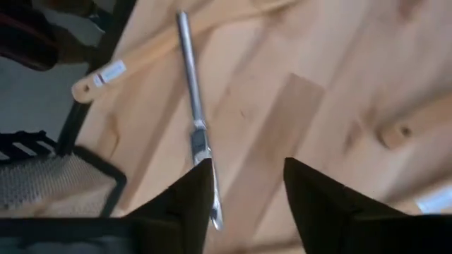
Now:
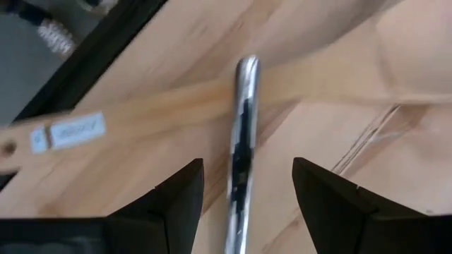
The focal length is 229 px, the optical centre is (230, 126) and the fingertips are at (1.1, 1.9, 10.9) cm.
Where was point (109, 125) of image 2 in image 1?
[126, 64]
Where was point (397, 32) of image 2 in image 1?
out of view
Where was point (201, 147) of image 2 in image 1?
[172, 67]
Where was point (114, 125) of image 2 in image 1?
[129, 63]
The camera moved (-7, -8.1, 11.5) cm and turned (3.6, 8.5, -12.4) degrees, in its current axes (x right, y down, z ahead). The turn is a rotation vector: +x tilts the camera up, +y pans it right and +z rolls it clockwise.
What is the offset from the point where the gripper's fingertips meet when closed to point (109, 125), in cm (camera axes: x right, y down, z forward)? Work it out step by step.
In image 1: (126, 64)
Lens distortion: small
Corrected for the turn = (126, 64) rotated by (-3.6, -8.5, 12.4) degrees = (100, 49)
Parallax in y = 49 − 125 = -76 px
Pixels from centre = 49 − 126 = -77 px
Depth = (focal length × move down − pixels from centre × move ahead) / parallax = (229 × (-8.1) − (-77) × 11.5) / (-76) = (-1854.9 − (-885.5)) / (-76) = -969.4 / (-76) = 12.8 cm
Right of the camera = (x − centre x) × depth / focal length = (109 − 230) × 12.8 / 229 = -6.8 cm
Down from the camera = (y − centre y) × depth / focal length = (125 − 126) × 12.8 / 229 = -0.1 cm
From the fingertips = (right, down, depth) − fingertips = (-6.8, -0.1, 12.8) − (1.1, 1.9, 10.9) = (-7.9, -2.0, 1.9) cm
Is that point where the fingertips would close? no
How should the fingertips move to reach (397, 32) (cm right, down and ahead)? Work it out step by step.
In image 1: out of view, so can't triangulate
Estimated depth ≈ 12.3 cm
Right of the camera ≈ 9.1 cm
Down from the camera ≈ -5.2 cm
From the fingertips = (right, down, depth) − fingertips = (9.1, -5.2, 12.3) − (1.1, 1.9, 10.9) = (8.0, -7.1, 1.4) cm
Is that point where the fingertips would close? no
